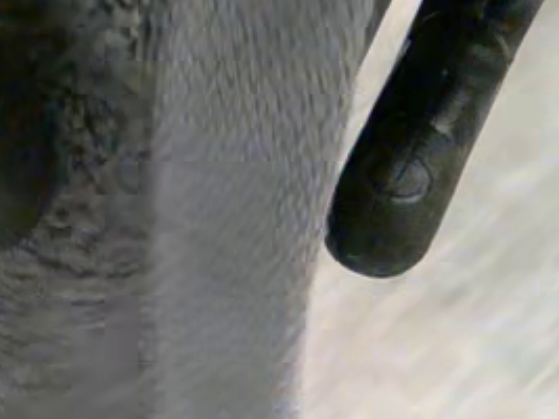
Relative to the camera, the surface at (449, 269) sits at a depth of 24.5 inches.
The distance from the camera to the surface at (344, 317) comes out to 25.2 inches.
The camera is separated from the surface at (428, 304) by 24.6 inches.
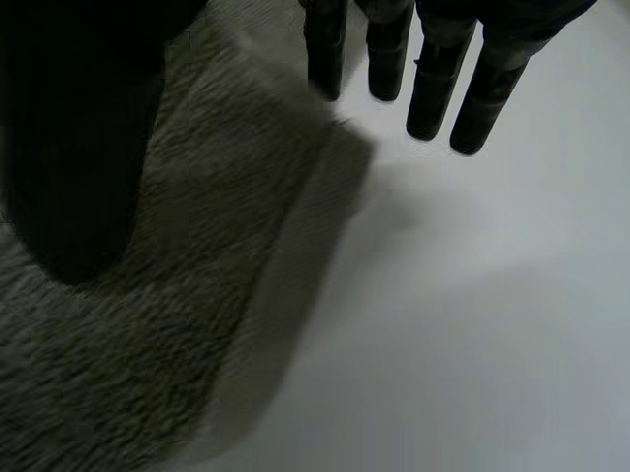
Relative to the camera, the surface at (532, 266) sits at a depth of 11.8 inches.
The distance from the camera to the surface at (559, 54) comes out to 18.2 inches.
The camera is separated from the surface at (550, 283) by 11.7 inches.
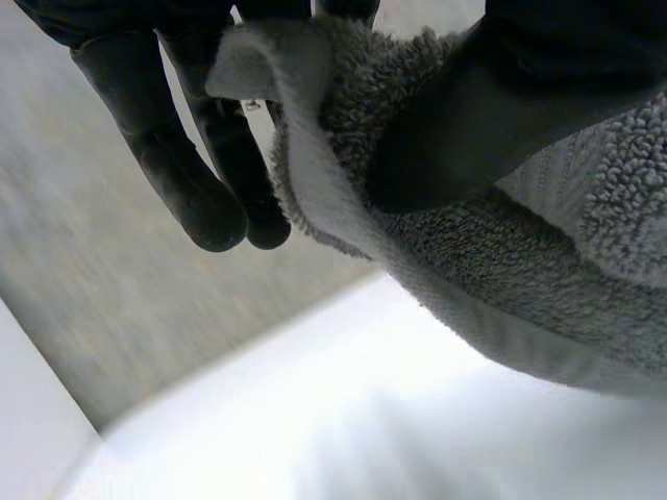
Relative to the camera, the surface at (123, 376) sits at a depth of 23.8 inches.
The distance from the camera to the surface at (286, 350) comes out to 21.8 inches.
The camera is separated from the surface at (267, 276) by 24.7 inches.
